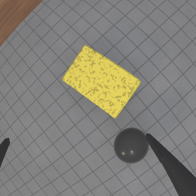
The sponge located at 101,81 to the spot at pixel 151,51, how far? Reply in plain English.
The actual distance between the sponge located at 101,81 and the spot at pixel 151,51 is close to 97mm.
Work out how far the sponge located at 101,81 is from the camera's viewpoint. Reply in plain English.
The sponge located at 101,81 is at a depth of 246mm.
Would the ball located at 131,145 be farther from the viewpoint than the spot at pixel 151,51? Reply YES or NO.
NO
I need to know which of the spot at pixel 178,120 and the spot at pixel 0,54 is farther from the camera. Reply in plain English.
Comparing the spot at pixel 178,120 with the spot at pixel 0,54, the object at greater depth is the spot at pixel 0,54.
